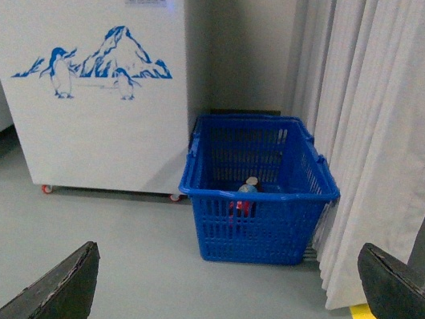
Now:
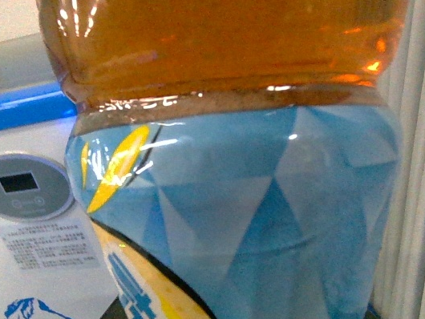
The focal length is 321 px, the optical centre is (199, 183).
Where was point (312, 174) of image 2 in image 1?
out of view
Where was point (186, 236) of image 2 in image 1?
out of view
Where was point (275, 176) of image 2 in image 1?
out of view
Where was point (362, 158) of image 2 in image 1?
out of view
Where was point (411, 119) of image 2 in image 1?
out of view
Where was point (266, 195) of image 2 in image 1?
out of view
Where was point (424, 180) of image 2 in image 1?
out of view
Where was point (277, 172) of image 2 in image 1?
out of view
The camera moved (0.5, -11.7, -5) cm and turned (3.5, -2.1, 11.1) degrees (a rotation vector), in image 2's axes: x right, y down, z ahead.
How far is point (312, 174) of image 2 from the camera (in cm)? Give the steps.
Match in image 1: out of view, so can't triangulate
Estimated depth ≈ 5.8 cm
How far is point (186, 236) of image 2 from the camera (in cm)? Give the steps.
Match in image 1: out of view, so can't triangulate
Estimated depth ≈ 5.8 cm
